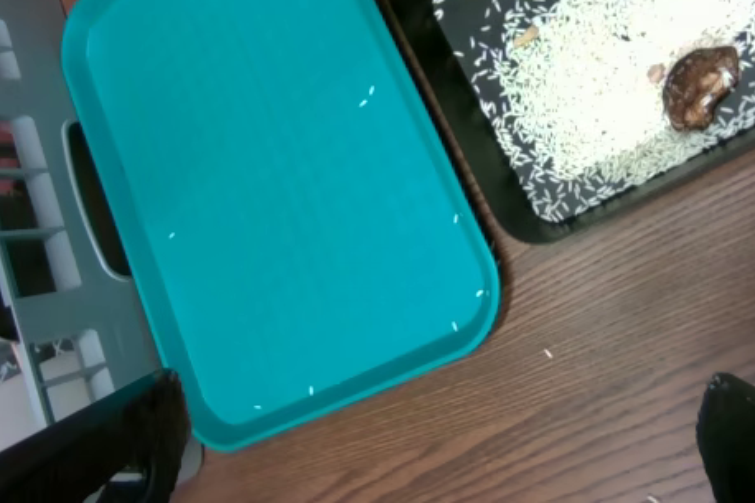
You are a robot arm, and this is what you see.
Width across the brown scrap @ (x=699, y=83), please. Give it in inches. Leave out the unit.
1.1

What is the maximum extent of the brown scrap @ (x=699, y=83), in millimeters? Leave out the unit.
44

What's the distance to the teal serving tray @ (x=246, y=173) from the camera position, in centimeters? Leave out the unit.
41.1

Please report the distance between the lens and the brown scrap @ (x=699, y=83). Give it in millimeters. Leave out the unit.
259

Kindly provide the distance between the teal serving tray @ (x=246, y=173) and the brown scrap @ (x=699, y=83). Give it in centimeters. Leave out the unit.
31.6

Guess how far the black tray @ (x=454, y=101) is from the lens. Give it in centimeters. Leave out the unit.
33.0

